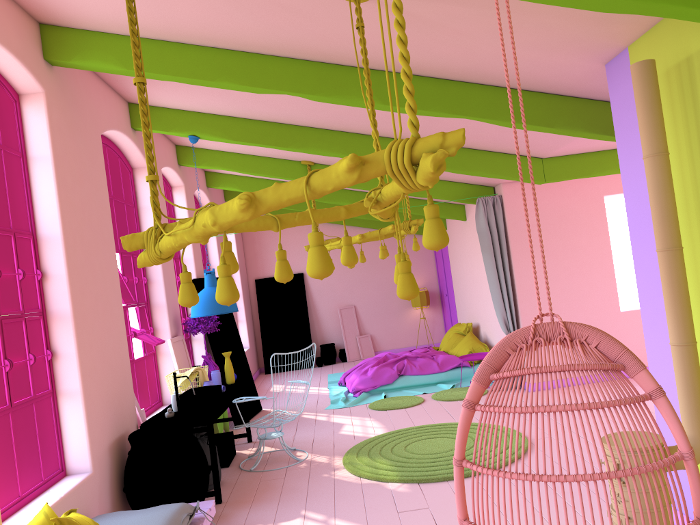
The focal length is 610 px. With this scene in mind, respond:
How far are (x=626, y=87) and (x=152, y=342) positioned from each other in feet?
16.4

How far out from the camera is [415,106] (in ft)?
6.99

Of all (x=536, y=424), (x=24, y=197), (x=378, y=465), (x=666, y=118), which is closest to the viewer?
(x=536, y=424)

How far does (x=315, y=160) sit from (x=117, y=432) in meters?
4.75

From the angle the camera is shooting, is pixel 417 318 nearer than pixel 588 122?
No

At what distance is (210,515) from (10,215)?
2613 mm

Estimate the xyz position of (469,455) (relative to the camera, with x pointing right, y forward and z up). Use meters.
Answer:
(1.15, 5.84, -1.79)

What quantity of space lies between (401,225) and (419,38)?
3.78 metres

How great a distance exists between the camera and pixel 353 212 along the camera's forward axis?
3.40 metres

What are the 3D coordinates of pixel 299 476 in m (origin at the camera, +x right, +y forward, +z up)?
(-0.51, 6.03, -2.06)

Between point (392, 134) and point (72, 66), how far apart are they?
3211mm

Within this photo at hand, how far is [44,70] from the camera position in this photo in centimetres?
462

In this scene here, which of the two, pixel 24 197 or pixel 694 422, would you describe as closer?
pixel 694 422

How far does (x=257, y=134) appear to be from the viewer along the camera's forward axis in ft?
21.9

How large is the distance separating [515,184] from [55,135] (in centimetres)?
596

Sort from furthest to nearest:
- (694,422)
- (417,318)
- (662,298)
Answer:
(417,318), (662,298), (694,422)

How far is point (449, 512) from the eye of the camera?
4.65 metres

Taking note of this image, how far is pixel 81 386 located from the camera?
4.54 metres

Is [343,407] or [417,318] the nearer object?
[343,407]

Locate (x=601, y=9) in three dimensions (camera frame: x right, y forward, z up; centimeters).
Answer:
(116, 281, 121)

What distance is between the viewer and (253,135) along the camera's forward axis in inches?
263

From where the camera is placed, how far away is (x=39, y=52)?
15.0 feet

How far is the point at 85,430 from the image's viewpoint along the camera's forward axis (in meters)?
4.53
